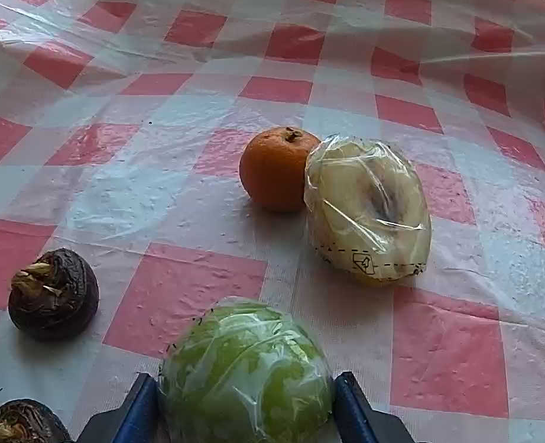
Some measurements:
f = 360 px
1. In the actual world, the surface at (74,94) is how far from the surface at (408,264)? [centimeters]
32.2
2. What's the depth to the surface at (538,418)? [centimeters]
10.8
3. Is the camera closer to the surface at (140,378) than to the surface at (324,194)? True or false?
true
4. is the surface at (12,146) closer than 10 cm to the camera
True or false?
false
